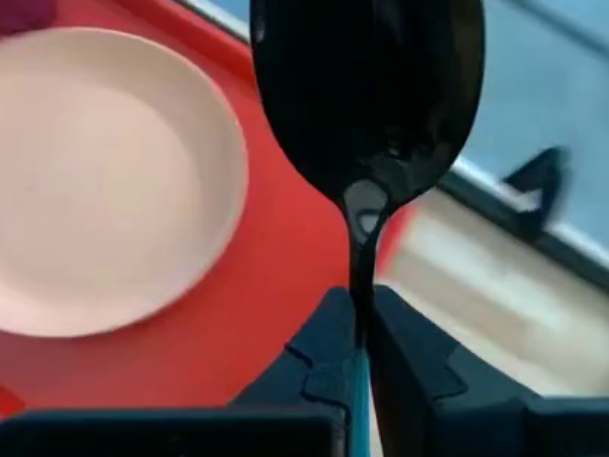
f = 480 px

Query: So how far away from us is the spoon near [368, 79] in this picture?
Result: About 9 cm.
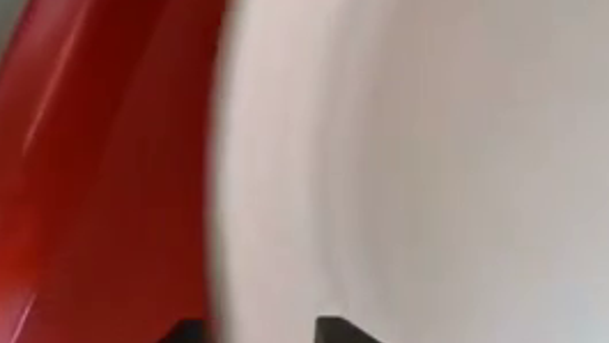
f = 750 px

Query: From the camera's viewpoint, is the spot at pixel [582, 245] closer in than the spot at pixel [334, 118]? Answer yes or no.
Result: No.
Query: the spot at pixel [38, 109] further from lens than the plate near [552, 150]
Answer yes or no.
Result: No.
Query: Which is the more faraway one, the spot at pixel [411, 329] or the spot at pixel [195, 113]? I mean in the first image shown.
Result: The spot at pixel [195, 113].
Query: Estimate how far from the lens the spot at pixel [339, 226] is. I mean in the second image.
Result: About 15 cm.
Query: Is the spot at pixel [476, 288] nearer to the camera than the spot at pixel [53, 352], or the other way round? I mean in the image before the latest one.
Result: The spot at pixel [53, 352].
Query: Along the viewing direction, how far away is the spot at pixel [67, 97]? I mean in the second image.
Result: About 12 cm.
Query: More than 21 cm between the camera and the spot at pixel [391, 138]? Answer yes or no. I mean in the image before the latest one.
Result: No.
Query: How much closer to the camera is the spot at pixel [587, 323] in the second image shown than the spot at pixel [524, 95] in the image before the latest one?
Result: 135 cm.
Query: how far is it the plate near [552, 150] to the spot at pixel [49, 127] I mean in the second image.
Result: About 11 cm.
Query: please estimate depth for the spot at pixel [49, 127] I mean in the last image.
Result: About 12 cm.
